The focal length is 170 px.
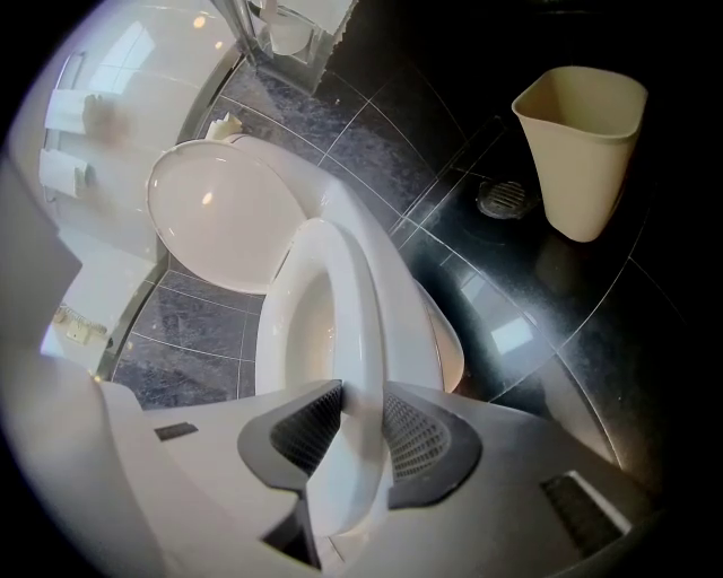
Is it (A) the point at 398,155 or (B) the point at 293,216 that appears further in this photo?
(A) the point at 398,155

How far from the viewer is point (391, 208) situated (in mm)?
655

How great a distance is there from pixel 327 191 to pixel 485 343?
1.767ft

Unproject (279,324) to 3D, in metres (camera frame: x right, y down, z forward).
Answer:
(-0.177, 0.062, 0.340)

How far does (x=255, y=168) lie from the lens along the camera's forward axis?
0.849ft

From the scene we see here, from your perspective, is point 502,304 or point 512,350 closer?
point 512,350

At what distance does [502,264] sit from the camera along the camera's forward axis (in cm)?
37.4

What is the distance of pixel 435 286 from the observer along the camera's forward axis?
1.699 ft

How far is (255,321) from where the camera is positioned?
2.219ft

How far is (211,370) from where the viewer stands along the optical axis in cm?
42.3

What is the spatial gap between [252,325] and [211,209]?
0.505m

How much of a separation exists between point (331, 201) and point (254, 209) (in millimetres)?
168

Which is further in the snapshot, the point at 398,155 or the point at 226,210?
the point at 398,155

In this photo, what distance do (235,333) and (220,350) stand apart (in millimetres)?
96

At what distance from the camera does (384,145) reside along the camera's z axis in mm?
475

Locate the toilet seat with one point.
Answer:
(351,317)

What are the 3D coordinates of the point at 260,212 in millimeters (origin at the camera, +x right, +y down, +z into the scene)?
(-220, -178, 314)

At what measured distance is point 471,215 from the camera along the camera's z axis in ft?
1.535
